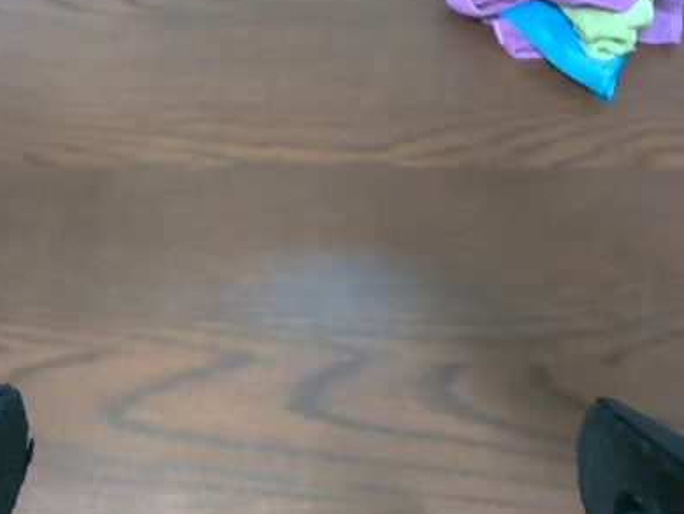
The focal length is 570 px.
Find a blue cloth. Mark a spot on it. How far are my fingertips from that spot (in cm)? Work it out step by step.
Where the fingertips would meet: at (297, 441), depth ≈ 9.5 cm
Blue cloth: at (537, 14), depth ≈ 55.1 cm
Ahead = object depth − fingertip depth = 55.1 − 9.5 = 45.6 cm
Right of the fingertips ≈ 23.2 cm
Down from the fingertips ≈ -24.5 cm
Distance = √(ahead² + right² + down²) = √(45.6² + 23.2² + (-24.5)²) = 56.7 cm
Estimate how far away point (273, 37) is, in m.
0.605
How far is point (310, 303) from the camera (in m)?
0.448
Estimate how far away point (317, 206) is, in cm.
49.4
